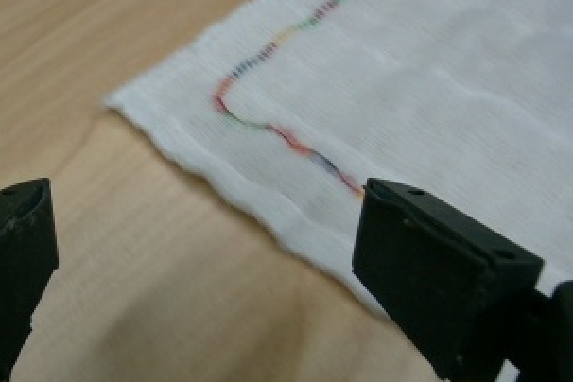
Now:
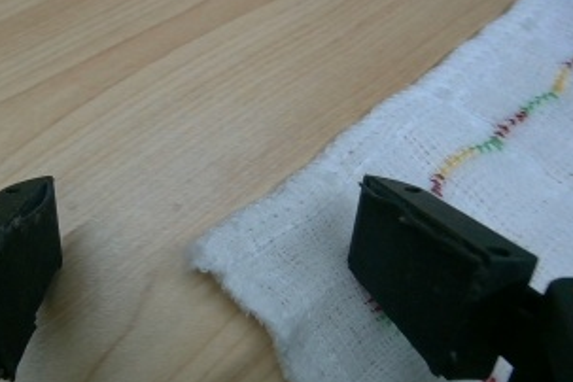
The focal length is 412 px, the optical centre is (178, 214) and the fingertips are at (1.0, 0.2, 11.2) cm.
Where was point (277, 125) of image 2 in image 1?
[175, 29]
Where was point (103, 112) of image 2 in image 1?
[62, 35]
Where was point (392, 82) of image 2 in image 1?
out of view
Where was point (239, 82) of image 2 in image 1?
[152, 8]
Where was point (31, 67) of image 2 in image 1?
[12, 15]
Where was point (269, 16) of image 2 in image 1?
out of view
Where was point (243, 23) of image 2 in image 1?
out of view
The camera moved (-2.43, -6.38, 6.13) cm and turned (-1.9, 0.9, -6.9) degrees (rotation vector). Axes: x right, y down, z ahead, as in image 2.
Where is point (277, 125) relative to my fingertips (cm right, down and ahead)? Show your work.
Match in image 1: (175, 29)
Lens distortion: small
With the camera's turn undone = (175, 29) rotated by (1.9, -0.9, 6.9) degrees = (192, 13)
Disparity in y = 13 - 125 = -112 px
Pixels from centre = 13 - 214 = -201 px
Depth = (focal length * move down - pixels from centre * move ahead) / disparity = (412 * (-6.38) - (-201) * 6.13) / (-112) = (-2628.56 - (-1232.13)) / (-112) = -1396.43 / (-112) = 12.5 cm
Right of the camera = (x - centre x) * depth / focal length = (277 - 178) * 12.5 / 412 = 3.0 cm
Down from the camera = (y - centre y) * depth / focal length = (125 - 214) * 12.5 / 412 = -2.7 cm
From the fingertips = (right, down, depth) - fingertips = (3.0, -2.7, 12.5) - (1.0, 0.2, 11.2) = (2.0, -2.9, 1.3) cm
Is that point where the fingertips would close? no
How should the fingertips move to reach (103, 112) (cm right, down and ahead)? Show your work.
Match in image 1: (62, 35)
Lens distortion: small
With the camera's turn undone = (62, 35) rotated by (1.9, -0.9, 6.9) degrees = (77, 4)
Disparity in y = 4 - 112 = -108 px
Pixels from centre = 4 - 214 = -210 px
Depth = (focal length * move down - pixels from centre * move ahead) / disparity = (412 * (-6.38) - (-210) * 6.13) / (-108) = (-2628.56 - (-1287.3)) / (-108) = -1341.26 / (-108) = 12.4 cm
Right of the camera = (x - centre x) * depth / focal length = (103 - 178) * 12.4 / 412 = -2.3 cm
Down from the camera = (y - centre y) * depth / focal length = (112 - 214) * 12.4 / 412 = -3.1 cm
From the fingertips = (right, down, depth) - fingertips = (-2.3, -3.1, 12.4) - (1.0, 0.2, 11.2) = (-3.3, -3.3, 1.2) cm
Is that point where the fingertips would close? no
